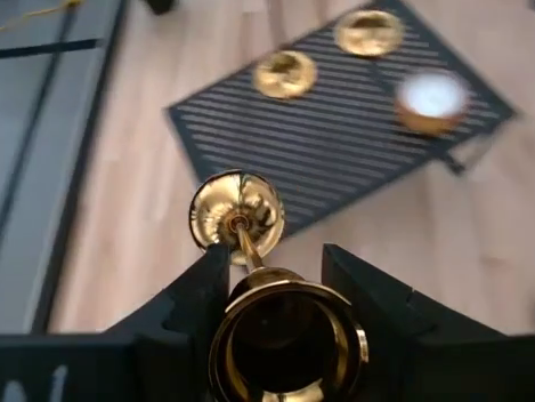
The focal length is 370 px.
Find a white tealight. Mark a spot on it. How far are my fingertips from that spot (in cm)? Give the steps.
Where the fingertips would meet: pixel (279, 265), depth ≈ 11.0 cm
White tealight: pixel (432, 91), depth ≈ 35.3 cm
Forward = object depth - fingertip depth = 35.3 - 11.0 = 24.3 cm
Right of the fingertips ≈ 17.1 cm
Down from the fingertips ≈ -12.3 cm
Straight-line distance = √(forward² + right² + down²) = √(24.3² + 17.1² + (-12.3)²) = 32.2 cm
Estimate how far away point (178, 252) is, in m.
0.529
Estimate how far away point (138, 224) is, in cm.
55.9
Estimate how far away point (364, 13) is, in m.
0.436
